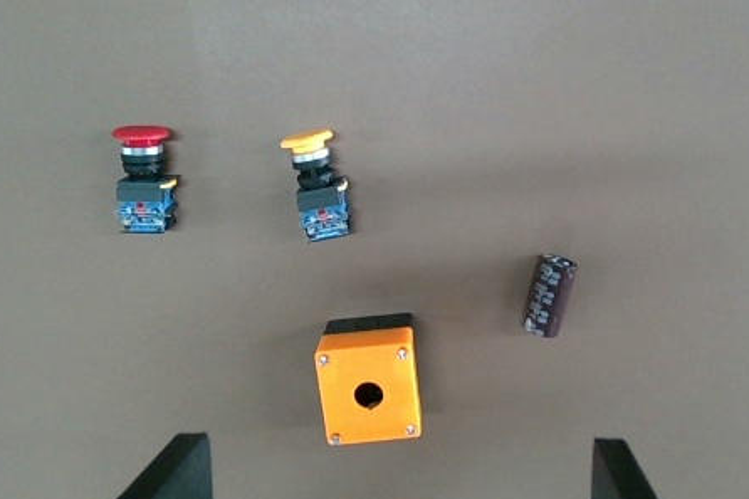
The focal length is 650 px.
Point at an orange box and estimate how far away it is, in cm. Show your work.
Location: (366, 358)
Endpoints: (361, 318), (372, 440)
Size in the image = √((372 - 361)² + (440 - 318)²) = 122 px
True size ≈ 9.5 cm
Distance = focal length · true size / size in the image = 650 · 9.5 / 122 = 50.6 cm
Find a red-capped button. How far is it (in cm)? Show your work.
Location: (135, 135)
Endpoints: (113, 136), (170, 136)
Size in the image = 170 - 113 = 57 px
True size ≈ 3.9 cm
Distance = focal length · true size / size in the image = 650 · 3.9 / 57 = 44.5 cm
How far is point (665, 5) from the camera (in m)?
0.487
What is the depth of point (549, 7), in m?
0.484
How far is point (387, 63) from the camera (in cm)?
48.8
